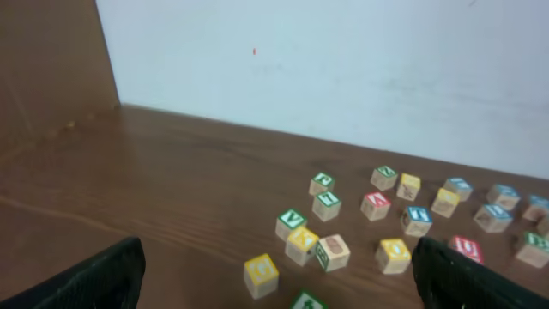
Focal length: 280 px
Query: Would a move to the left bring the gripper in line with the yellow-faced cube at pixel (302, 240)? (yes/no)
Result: no
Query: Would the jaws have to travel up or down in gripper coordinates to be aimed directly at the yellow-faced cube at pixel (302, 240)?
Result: down
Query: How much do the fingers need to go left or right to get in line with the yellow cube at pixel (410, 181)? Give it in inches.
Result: right: 8.9 in
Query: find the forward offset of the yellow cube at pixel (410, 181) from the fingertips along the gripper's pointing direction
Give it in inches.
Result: 13.1 in
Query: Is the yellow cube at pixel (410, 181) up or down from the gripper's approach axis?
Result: down
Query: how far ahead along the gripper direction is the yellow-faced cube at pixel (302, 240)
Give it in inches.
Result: 7.6 in
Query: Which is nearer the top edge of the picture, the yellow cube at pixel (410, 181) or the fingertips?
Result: the yellow cube at pixel (410, 181)
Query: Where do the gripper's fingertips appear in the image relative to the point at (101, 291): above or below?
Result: above
